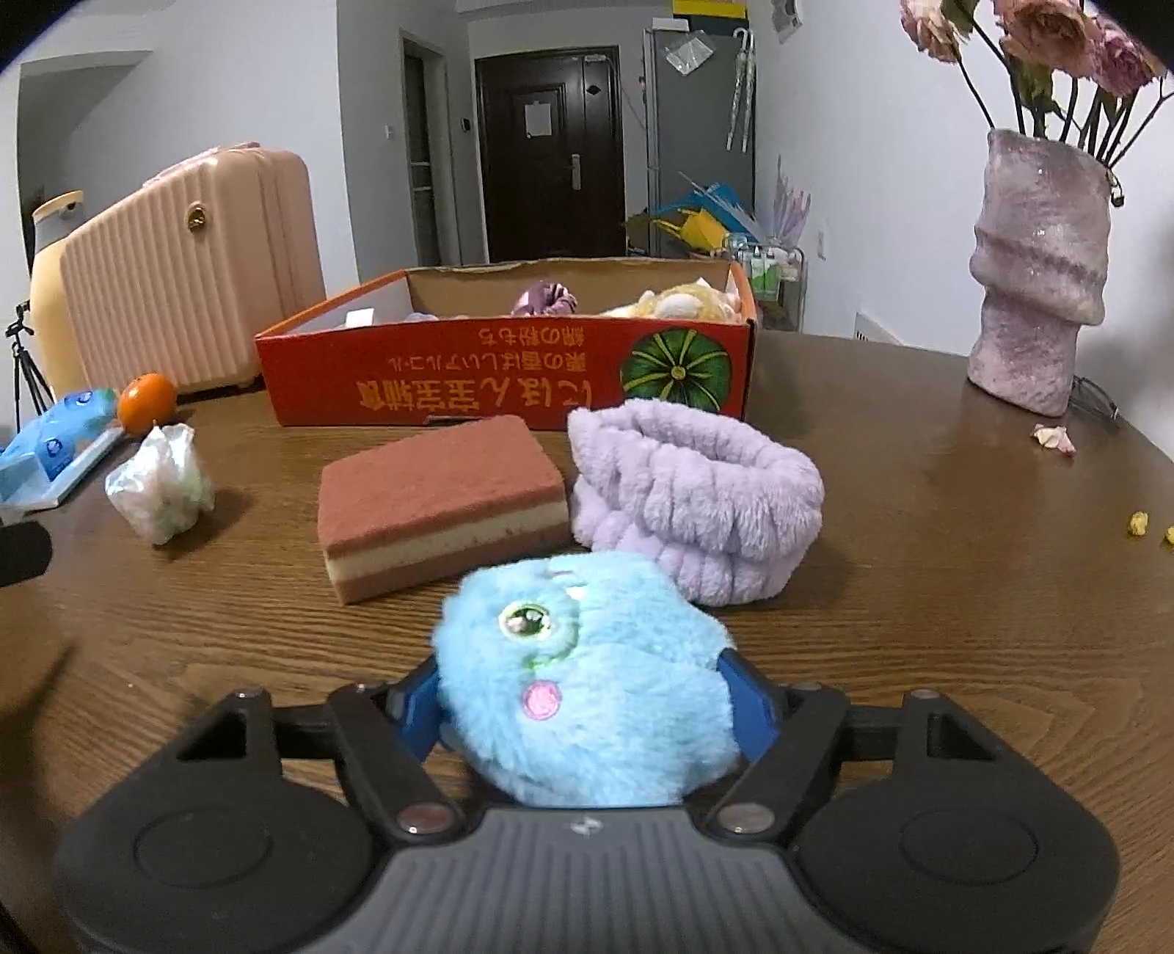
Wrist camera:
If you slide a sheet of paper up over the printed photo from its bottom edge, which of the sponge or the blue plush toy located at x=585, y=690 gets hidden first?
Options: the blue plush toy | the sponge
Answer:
the blue plush toy
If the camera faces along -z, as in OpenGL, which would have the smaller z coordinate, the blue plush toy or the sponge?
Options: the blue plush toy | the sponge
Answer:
the sponge
